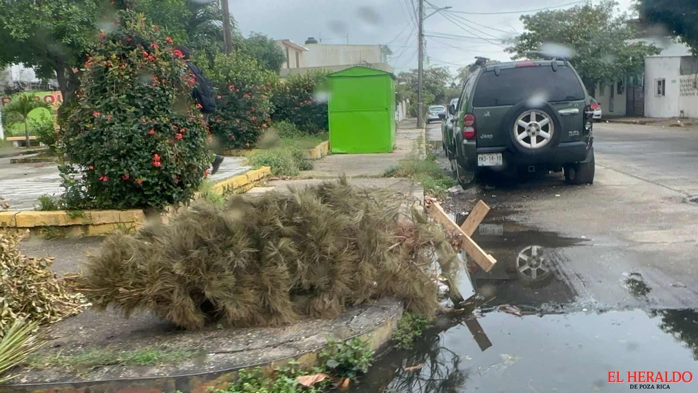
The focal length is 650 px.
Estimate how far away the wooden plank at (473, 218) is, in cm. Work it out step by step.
Edge pixels: (485, 203), (464, 232)
Physical span ≈ 30.1 cm
Apparent span = √((485 - 464)² + (232 - 203)²) = 36 px
Depth = focal length · physical span / apparent span = 650 · 30.1 / 36 = 543.5 cm
